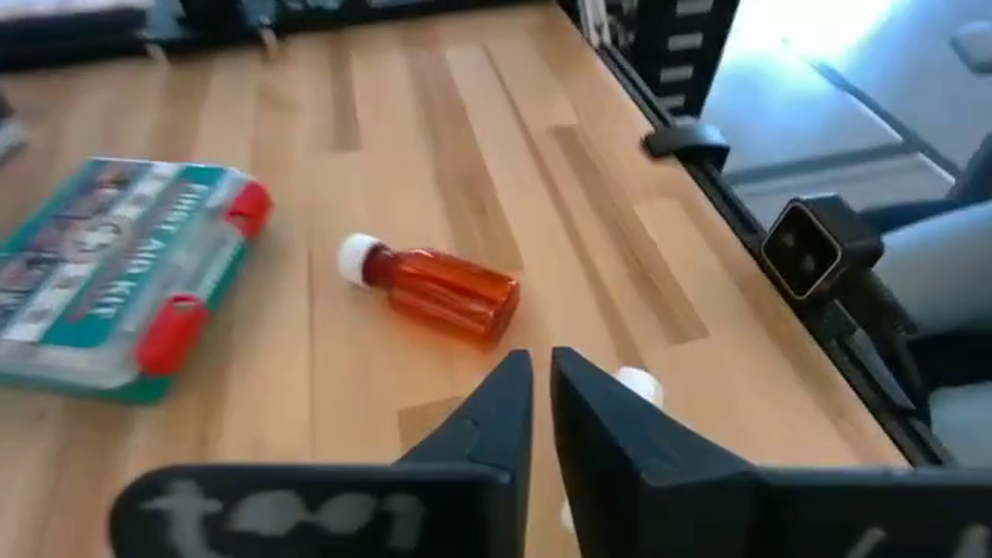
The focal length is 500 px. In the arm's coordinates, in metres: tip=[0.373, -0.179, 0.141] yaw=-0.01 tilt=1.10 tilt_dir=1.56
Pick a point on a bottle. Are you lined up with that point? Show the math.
Bottle: pixel (442, 292)
Spot straight below the gripper: (523, 557)
Gap right in the picture ≈ -0.043 m
Gap up in the picture ≈ 0.126 m
Picture right, in the arm's axes = (cos(yaw), sin(yaw)) = (cos(-0.01), sin(-0.01)) = (1.000, -0.010)
Picture up, in the arm's axes = (-sin(yaw), cos(yaw)) = (0.010, 1.000)
Move = gap right · picture right + gap up · picture up = -0.043 · (1.000, -0.010) + 0.126 · (0.010, 1.000) = (-0.042, 0.126) m
Goal = tip + move = (0.373, -0.179) + (-0.042, 0.126) = (0.331, -0.053) m
Distance to move = √((-0.042)² + 0.126²) = 0.133 m
Lined up (within 0.02 m)? 0.133 ≥ 0.02, so no
